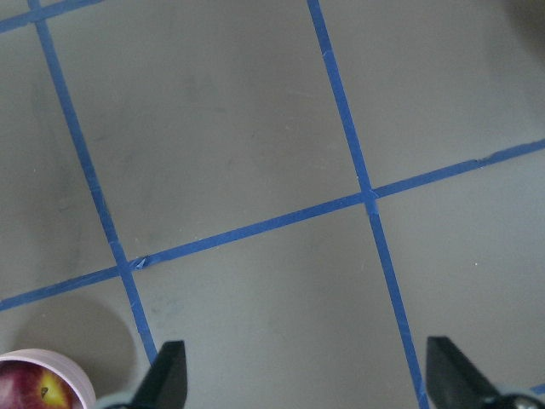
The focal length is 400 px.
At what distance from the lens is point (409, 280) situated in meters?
0.373

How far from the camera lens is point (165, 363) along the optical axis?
0.128m

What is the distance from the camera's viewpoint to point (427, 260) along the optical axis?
0.372 m

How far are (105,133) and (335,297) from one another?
258mm

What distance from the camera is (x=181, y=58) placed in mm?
349

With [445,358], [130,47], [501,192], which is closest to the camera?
[445,358]

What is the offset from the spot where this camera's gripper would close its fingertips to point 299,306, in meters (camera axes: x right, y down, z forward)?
(0.012, 0.036, 0.210)

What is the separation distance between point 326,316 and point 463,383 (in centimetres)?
26.1

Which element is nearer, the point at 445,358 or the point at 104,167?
the point at 445,358

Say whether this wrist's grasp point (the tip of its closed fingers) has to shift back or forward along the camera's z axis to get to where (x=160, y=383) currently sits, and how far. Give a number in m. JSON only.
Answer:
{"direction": "back", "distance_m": 0.045}

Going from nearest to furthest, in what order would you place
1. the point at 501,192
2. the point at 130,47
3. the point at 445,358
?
the point at 445,358
the point at 130,47
the point at 501,192

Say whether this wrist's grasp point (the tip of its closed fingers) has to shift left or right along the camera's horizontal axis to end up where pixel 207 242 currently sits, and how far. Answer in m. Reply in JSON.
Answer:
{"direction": "left", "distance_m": 0.073}

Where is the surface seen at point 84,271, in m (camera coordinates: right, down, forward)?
(-0.173, 0.060, 0.362)

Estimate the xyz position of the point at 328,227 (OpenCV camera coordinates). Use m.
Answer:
(0.051, 0.020, 0.366)

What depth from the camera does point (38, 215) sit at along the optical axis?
14.01 inches

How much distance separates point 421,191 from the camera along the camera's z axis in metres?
0.367

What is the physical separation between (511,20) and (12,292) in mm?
519

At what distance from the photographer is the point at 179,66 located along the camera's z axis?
0.350m

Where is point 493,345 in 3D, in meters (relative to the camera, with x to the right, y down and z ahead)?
(0.213, 0.136, 0.382)

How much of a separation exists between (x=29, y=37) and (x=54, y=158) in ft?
0.352

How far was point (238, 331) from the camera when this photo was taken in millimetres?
371

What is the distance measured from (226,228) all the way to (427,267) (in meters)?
0.193

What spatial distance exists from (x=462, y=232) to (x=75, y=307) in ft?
1.207

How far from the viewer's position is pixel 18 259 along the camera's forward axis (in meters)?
0.359

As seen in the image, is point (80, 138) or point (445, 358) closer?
point (445, 358)

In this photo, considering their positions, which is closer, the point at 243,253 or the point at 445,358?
the point at 445,358

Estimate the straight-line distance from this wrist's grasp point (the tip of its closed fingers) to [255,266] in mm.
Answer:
208
